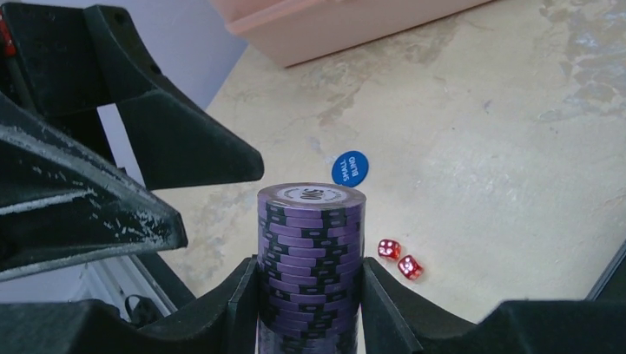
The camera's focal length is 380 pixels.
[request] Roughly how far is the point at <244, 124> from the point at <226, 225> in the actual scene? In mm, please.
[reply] 172 millimetres
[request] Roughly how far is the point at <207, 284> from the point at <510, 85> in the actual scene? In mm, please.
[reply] 444 millimetres
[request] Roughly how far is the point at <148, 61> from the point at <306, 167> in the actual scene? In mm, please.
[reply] 318 millimetres
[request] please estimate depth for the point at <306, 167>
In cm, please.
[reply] 50.3 centimetres
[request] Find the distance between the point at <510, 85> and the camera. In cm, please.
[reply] 39.1 centimetres
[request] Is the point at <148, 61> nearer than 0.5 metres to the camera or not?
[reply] yes
